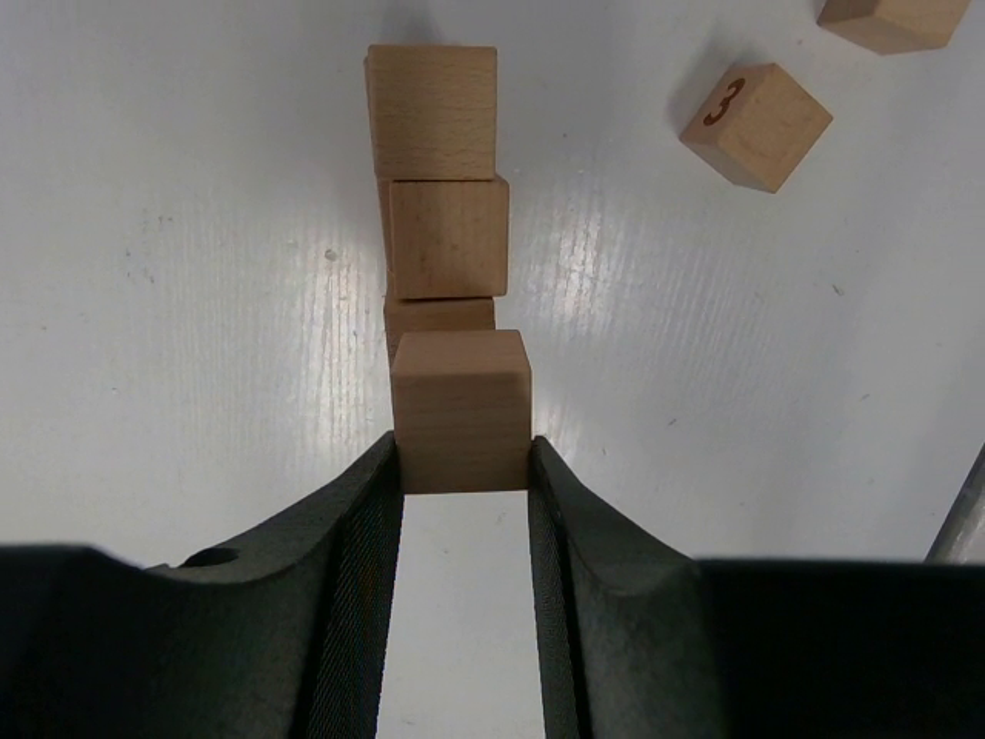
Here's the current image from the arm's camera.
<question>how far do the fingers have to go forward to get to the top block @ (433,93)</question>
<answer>5.8 cm</answer>
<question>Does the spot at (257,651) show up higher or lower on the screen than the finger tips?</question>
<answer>lower</answer>
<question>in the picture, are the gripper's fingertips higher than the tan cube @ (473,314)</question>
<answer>no</answer>
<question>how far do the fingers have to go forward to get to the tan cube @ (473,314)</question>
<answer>3.5 cm</answer>
